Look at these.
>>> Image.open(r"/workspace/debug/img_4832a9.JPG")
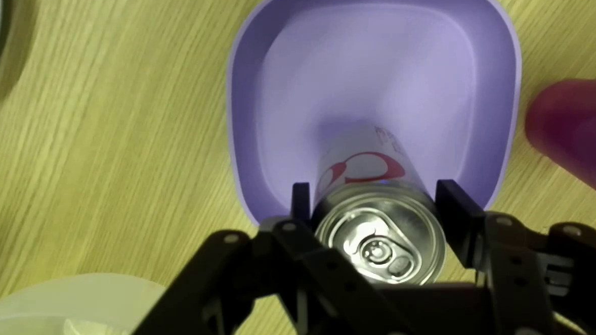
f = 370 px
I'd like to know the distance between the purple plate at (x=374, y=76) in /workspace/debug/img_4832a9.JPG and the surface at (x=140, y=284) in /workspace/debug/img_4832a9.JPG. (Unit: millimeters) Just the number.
221
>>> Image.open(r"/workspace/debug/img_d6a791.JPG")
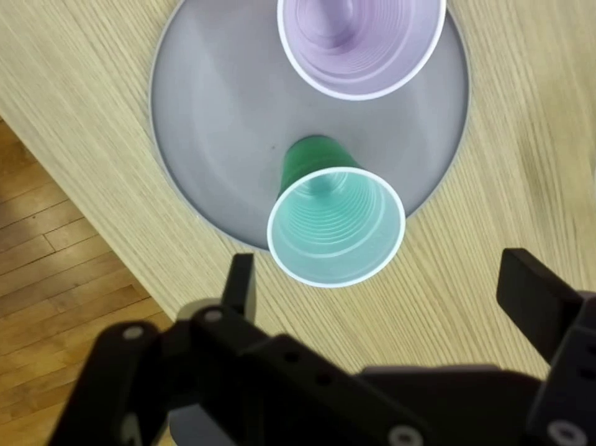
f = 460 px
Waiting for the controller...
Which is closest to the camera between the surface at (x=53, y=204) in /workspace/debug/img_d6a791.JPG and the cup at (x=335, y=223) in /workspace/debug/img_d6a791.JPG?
cup at (x=335, y=223) in /workspace/debug/img_d6a791.JPG
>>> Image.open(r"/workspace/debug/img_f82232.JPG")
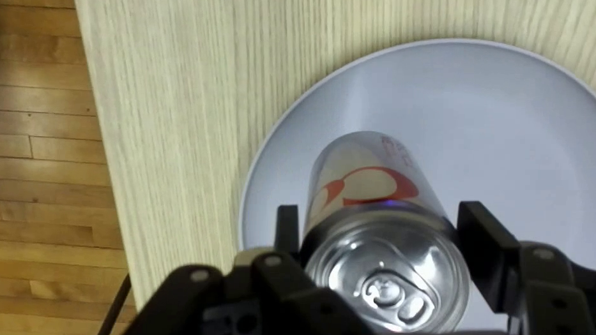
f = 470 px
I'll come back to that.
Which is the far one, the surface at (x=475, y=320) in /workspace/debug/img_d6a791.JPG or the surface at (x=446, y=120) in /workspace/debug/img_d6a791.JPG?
surface at (x=475, y=320) in /workspace/debug/img_d6a791.JPG
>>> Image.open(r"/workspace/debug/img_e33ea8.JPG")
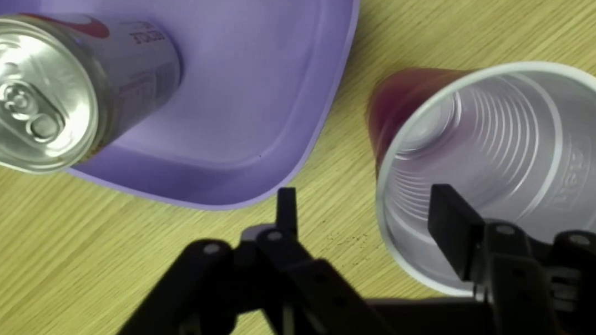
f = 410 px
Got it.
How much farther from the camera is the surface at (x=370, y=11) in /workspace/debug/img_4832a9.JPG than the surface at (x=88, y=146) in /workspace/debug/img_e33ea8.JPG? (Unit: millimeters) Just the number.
94
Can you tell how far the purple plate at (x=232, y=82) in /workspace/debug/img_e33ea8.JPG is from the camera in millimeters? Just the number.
244
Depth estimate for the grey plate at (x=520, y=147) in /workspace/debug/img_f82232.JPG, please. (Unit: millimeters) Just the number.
301
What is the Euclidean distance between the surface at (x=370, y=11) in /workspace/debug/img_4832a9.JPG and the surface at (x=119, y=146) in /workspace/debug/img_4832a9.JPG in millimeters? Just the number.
196
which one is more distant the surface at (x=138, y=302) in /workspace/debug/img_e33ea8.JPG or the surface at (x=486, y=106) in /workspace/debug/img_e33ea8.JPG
surface at (x=138, y=302) in /workspace/debug/img_e33ea8.JPG
